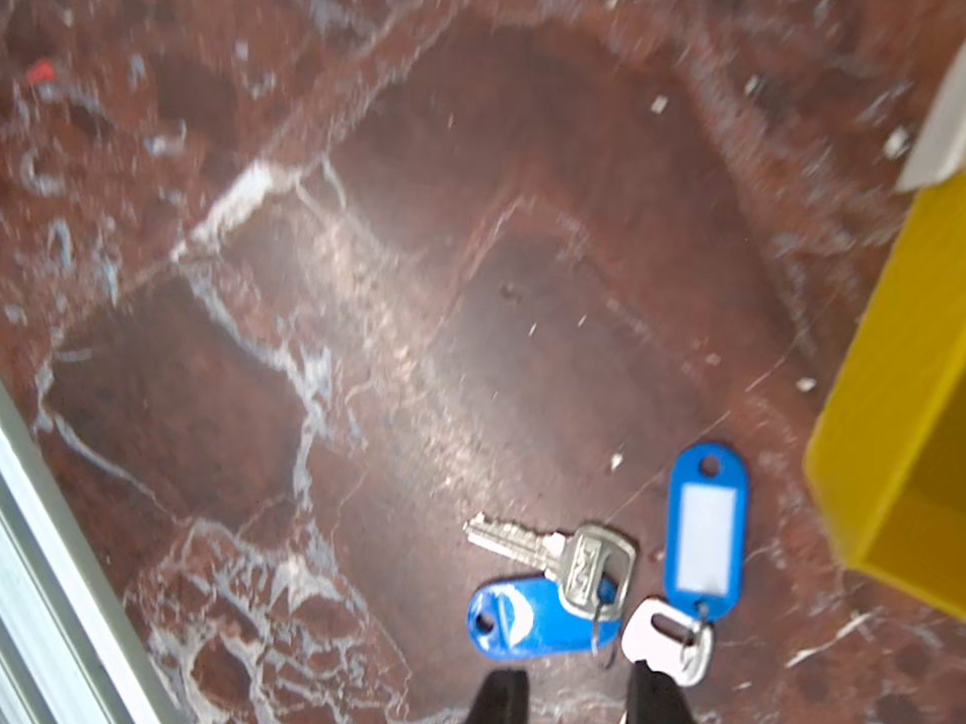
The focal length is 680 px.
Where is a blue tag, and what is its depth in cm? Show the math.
Pixel: (708, 479)
Endpoints: (699, 617), (714, 443)
Size in pixels = √((714 - 699)² + (617 - 443)²) = 175 px
Physical size ≈ 4.9 cm
Distance = focal length · physical size / size in pixels = 680 · 4.9 / 175 = 19.0 cm
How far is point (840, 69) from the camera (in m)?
0.186
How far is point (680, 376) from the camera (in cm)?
20.0
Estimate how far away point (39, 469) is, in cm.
24.2
